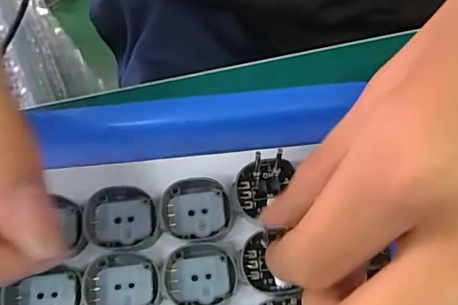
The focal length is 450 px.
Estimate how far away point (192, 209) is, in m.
0.18
